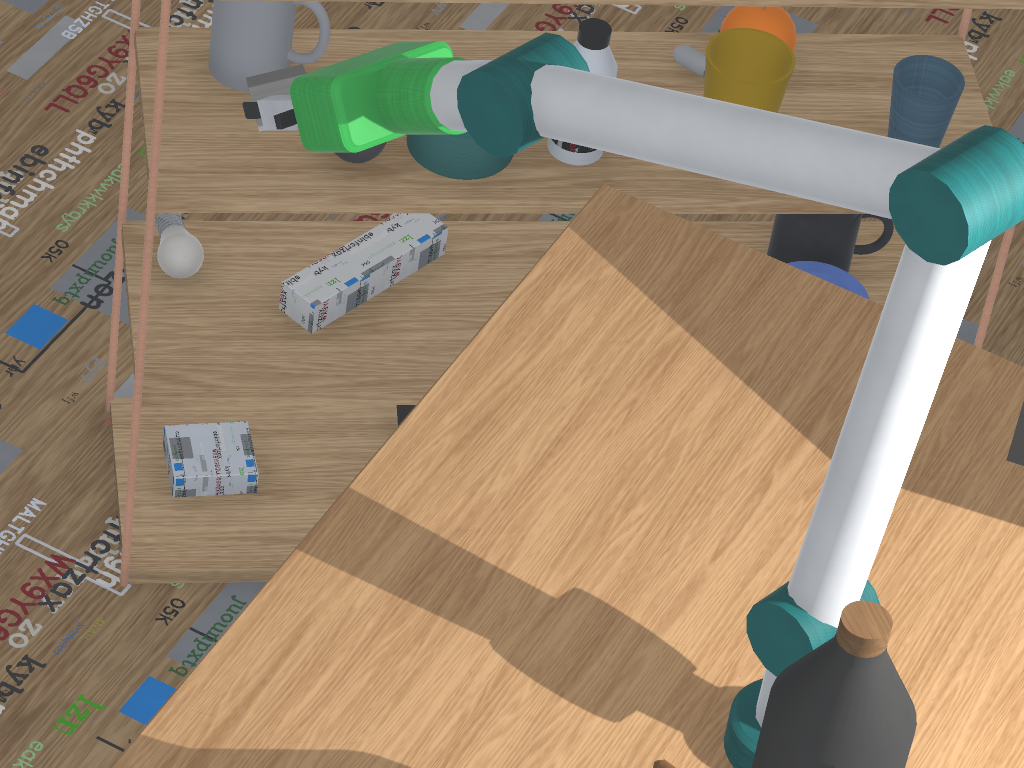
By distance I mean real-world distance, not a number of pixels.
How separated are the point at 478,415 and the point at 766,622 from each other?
37.5 cm

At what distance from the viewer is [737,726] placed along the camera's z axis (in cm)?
252.7

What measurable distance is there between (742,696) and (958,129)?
125.5 cm

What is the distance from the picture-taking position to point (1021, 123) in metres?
4.513

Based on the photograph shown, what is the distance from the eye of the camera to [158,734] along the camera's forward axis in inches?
98.73

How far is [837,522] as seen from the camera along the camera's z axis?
237.7 centimetres

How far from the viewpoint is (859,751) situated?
2.244 m

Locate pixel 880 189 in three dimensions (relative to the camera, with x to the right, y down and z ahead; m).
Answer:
(0.210, -0.111, 2.216)

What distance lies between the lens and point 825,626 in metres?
2.440

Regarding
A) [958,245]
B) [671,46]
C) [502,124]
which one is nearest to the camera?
[958,245]

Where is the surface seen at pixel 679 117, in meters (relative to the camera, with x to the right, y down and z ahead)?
(0.100, -0.159, 2.323)

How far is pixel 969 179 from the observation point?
7.115 feet

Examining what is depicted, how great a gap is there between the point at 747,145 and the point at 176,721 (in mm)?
556

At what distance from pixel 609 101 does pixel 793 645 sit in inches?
14.40

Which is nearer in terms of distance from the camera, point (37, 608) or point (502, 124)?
point (502, 124)

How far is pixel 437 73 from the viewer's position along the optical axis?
2.483m

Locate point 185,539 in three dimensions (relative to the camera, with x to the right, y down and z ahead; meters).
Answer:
(-0.323, 0.154, 3.852)

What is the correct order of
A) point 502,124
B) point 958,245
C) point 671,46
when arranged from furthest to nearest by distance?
point 671,46 > point 502,124 > point 958,245

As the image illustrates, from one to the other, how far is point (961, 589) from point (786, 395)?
8.37 inches

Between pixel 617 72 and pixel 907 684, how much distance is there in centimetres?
119.0

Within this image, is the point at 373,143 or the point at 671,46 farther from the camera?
the point at 671,46

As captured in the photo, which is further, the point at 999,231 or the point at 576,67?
the point at 576,67

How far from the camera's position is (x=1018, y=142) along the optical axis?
7.202 feet
